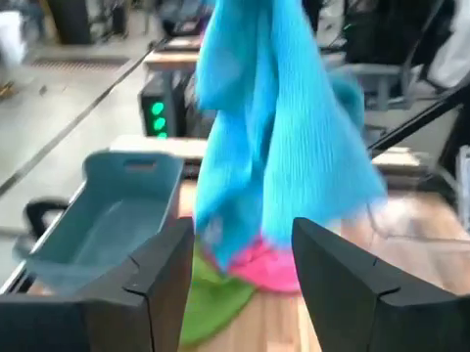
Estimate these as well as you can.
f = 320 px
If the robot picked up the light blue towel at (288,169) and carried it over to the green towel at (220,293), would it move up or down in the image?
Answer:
down
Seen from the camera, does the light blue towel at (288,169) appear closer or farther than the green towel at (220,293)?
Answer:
closer
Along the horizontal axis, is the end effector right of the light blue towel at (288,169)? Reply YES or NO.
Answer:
NO
